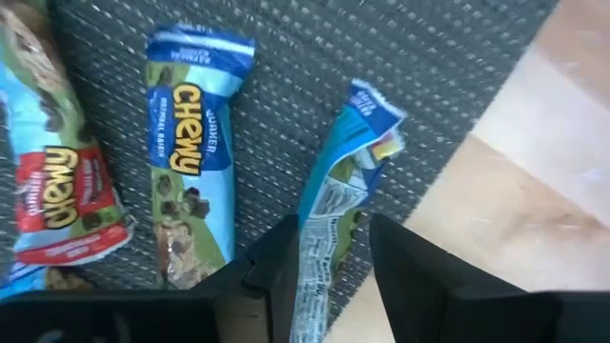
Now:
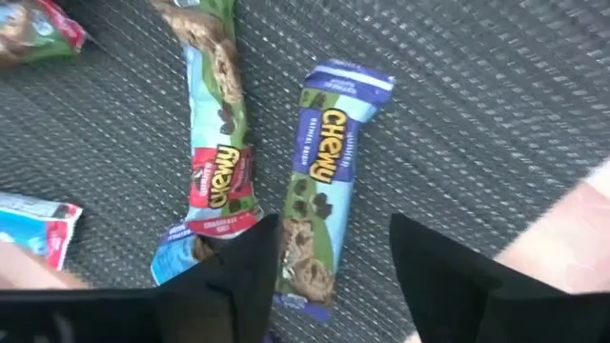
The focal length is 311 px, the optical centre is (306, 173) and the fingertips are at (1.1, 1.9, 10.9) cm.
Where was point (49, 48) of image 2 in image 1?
out of view
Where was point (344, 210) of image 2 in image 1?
[226, 203]
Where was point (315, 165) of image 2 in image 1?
[175, 155]
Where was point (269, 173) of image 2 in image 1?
[136, 175]
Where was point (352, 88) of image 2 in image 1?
[205, 56]
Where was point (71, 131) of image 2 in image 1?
out of view
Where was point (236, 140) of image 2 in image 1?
[69, 138]
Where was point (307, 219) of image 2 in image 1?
[181, 222]
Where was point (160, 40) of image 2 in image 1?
out of view
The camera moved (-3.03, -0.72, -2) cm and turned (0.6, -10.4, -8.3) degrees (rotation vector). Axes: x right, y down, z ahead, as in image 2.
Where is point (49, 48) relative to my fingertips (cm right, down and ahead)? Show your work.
In image 1: out of view, so can't triangulate
Depth by eye ≈ 16.5 cm
Right of the camera ≈ -13.8 cm
Down from the camera ≈ -6.8 cm
From the fingertips = (right, down, depth) - fingertips = (-13.8, -6.8, 16.5) - (1.1, 1.9, 10.9) = (-14.9, -8.7, 5.6) cm
If I closed now, would that point be between the fingertips? no
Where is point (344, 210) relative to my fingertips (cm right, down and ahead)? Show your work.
In image 1: (226, 203)
Lens distortion: small
Corrected for the turn = (226, 203) rotated by (-0.6, 10.4, 8.3) degrees = (280, 198)
Parallax in x = 280 - 344 = -64 px
Pixels from centre = 280 - 306 = -26 px
Depth = (focal length · move right - pixels from centre · move ahead) / parallax = (311 · (-3.03) - (-26) · (-2)) / (-64) = (-942.33 - 52) / (-64) = -994.33 / (-64) = 15.5 cm
Right of the camera = (x - centre x) · depth / focal length = (344 - 306) · 15.5 / 311 = 1.9 cm
Down from the camera = (y - centre y) · depth / focal length = (210 - 173) · 15.5 / 311 = 1.8 cm
From the fingertips = (right, down, depth) - fingertips = (1.9, 1.8, 15.5) - (1.1, 1.9, 10.9) = (0.8, -0.1, 4.6) cm
If I closed now, would that point be between the fingertips? no
